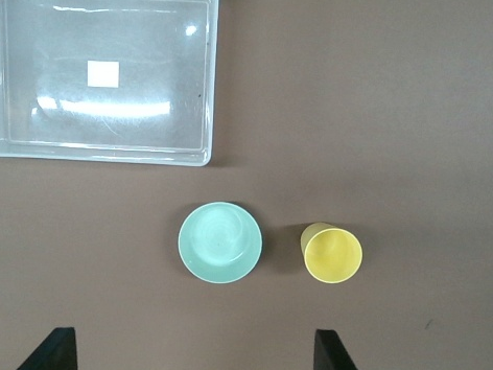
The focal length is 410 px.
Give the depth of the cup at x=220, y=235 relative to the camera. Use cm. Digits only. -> 61.6
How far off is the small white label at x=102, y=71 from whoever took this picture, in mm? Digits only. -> 579
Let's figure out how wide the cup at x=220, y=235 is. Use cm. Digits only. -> 12.2
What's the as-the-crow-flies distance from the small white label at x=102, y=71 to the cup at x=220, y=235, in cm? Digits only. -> 29.5
